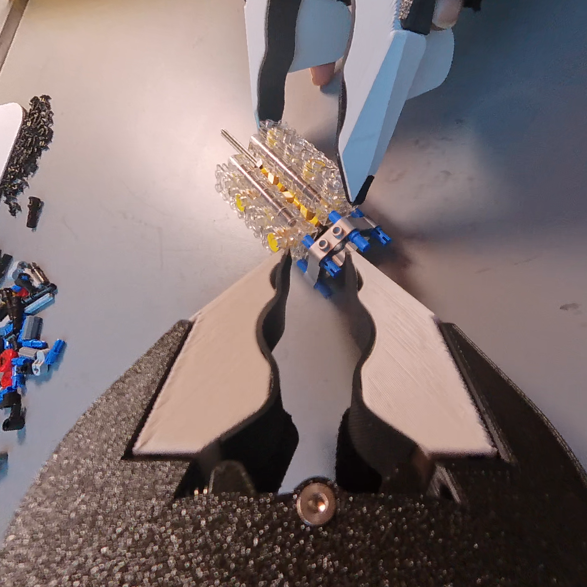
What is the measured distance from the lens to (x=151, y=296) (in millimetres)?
213

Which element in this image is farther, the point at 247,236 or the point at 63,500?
the point at 247,236

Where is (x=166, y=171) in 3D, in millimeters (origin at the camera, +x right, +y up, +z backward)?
(-83, 83, -236)

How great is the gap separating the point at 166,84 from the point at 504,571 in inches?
12.41

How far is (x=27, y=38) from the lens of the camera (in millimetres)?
372

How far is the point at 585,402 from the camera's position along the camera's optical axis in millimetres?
112

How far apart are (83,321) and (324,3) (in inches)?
9.03

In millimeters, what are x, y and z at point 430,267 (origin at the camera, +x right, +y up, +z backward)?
(63, 12, -147)

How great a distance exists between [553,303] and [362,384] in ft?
0.33

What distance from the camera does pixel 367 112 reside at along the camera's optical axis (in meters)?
0.12

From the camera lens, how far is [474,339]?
13.2 centimetres

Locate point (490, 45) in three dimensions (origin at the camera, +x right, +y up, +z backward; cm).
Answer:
(10.0, 12.5, -15.9)

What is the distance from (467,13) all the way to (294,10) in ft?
0.31

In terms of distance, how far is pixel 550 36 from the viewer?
0.485ft

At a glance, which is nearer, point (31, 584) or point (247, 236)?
point (31, 584)

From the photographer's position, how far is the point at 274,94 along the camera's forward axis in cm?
17.3

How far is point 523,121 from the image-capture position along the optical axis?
0.472 feet

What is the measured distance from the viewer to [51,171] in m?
0.29

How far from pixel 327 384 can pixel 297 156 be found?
112 mm
